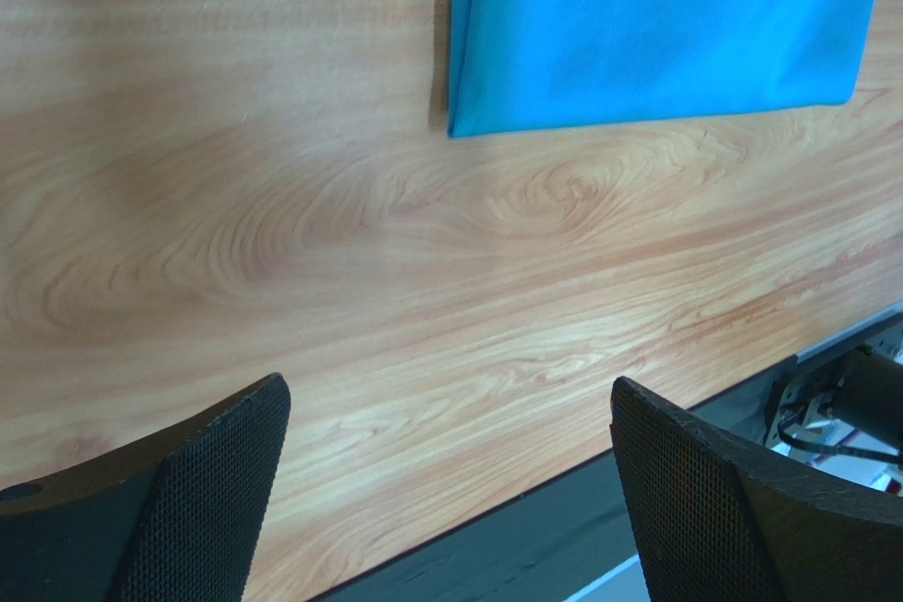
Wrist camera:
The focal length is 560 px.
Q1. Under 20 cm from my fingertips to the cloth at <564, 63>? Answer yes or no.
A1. yes

